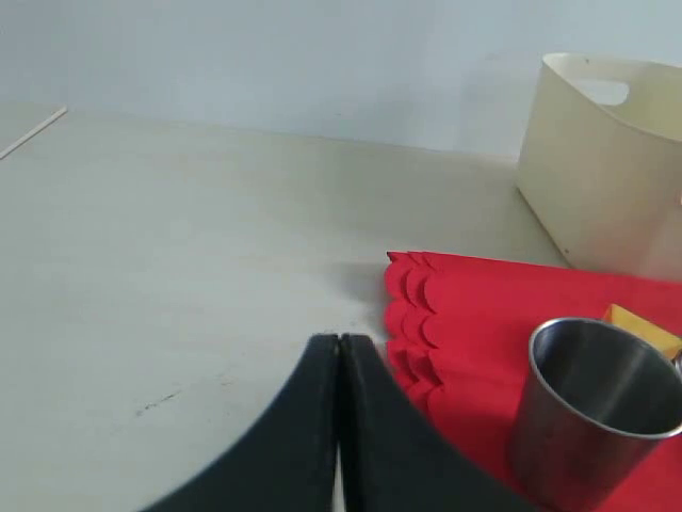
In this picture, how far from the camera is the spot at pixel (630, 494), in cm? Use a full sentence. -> Along the camera's viewing axis, the spot at pixel (630, 494) is 26.8 centimeters out.
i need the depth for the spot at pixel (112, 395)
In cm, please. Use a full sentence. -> The spot at pixel (112, 395) appears at a camera distance of 31.1 centimeters.
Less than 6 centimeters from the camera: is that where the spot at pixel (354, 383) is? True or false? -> false
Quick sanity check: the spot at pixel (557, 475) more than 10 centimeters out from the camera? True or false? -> true
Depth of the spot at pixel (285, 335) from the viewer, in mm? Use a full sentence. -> The range from the camera to the spot at pixel (285, 335) is 365 millimeters.
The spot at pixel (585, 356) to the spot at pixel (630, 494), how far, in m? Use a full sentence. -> The spot at pixel (630, 494) lies at a distance from the spot at pixel (585, 356) of about 0.073 meters.
